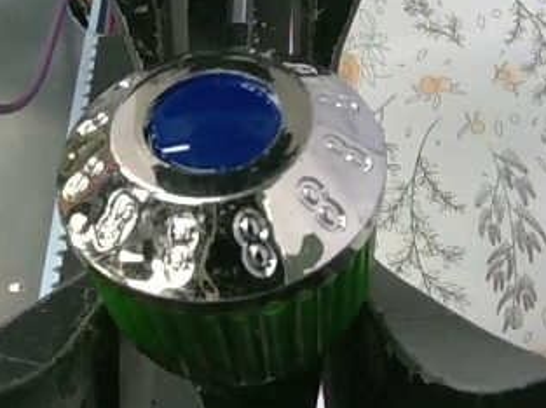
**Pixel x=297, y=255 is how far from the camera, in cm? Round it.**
~7 centimeters.

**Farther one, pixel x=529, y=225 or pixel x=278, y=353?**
Pixel x=529, y=225.

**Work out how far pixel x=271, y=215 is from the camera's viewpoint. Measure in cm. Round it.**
~7 centimeters.

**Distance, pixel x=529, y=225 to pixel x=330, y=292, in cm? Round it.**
~35 centimeters.

